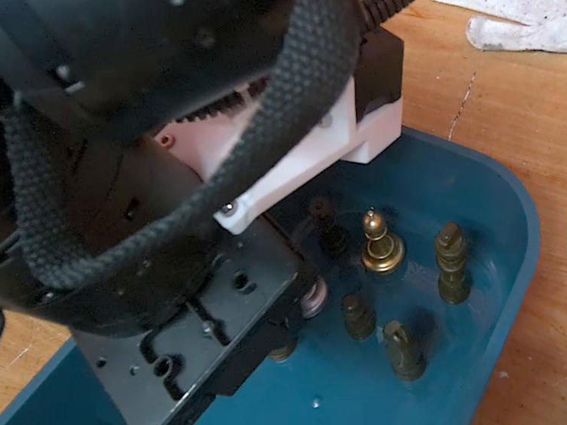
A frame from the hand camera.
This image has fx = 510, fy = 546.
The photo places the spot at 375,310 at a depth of 0.284 meters.
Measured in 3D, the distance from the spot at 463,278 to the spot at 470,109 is 0.146 meters.
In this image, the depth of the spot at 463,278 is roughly 0.257 meters.
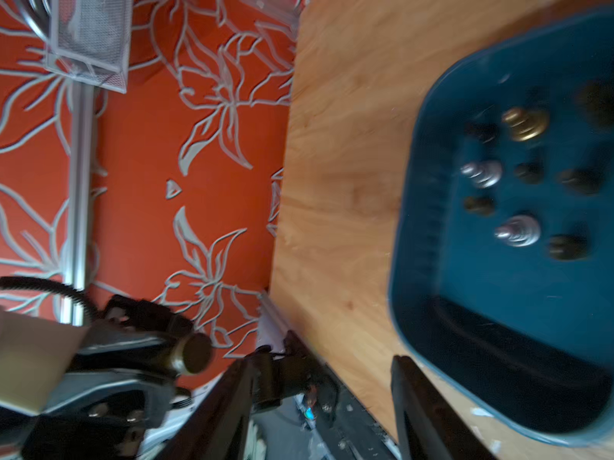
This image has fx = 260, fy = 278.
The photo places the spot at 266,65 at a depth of 0.697 meters.
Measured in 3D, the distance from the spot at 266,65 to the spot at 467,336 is 0.733 meters.
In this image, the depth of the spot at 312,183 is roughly 0.563 meters.
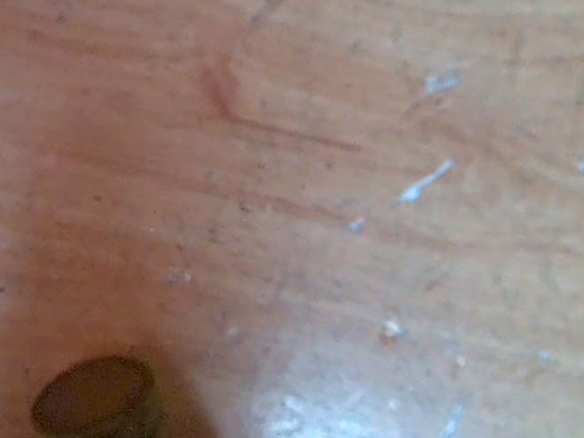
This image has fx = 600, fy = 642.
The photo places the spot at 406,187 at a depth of 0.096 meters.
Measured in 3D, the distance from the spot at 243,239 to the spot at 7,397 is 0.042 meters.
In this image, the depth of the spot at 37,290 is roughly 0.082 meters.
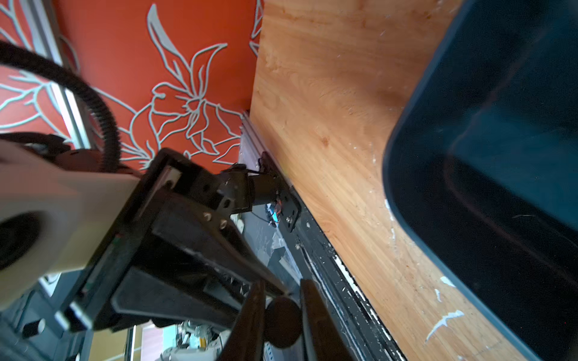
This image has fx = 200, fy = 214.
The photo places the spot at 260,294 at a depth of 0.084 meters.
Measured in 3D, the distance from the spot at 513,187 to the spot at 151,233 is 0.229 meters.
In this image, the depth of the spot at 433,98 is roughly 0.135 meters.
